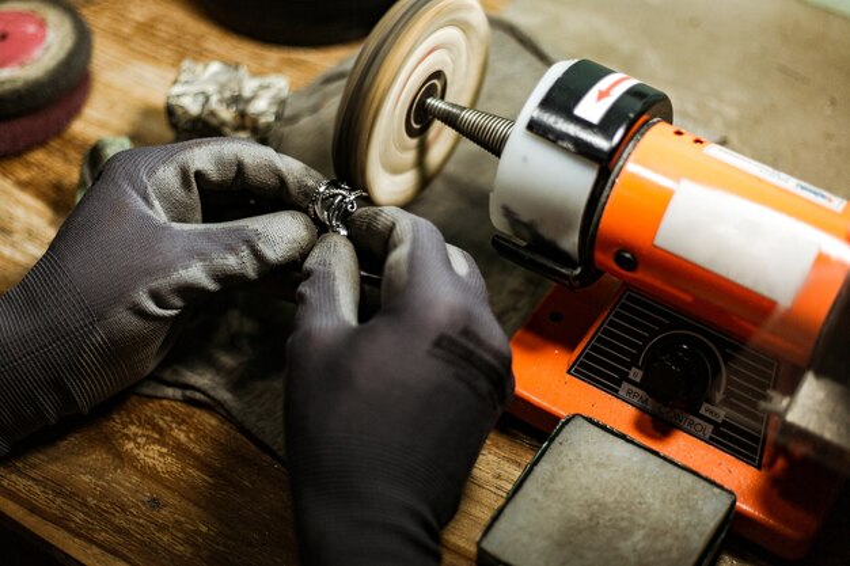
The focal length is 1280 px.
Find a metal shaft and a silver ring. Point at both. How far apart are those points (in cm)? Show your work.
Metal shaft: pixel (473, 124), depth ~ 61.3 cm
Silver ring: pixel (333, 205), depth ~ 58.5 cm
Offset across the image ~ 7.7 cm
Depth offset = 61.3 - 58.5 = 2.8 cm
Straight-line distance = sqrt(offset across the image**2 + depth offset**2) = sqrt(7.7**2 + 2.8**2) = 8.2 cm
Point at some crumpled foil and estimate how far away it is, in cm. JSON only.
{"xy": [224, 101], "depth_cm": 67.1}
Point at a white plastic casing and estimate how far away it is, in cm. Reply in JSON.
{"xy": [541, 181], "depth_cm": 56.2}
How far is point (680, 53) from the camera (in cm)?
78.1
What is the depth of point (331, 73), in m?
0.745
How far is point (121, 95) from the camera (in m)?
0.736
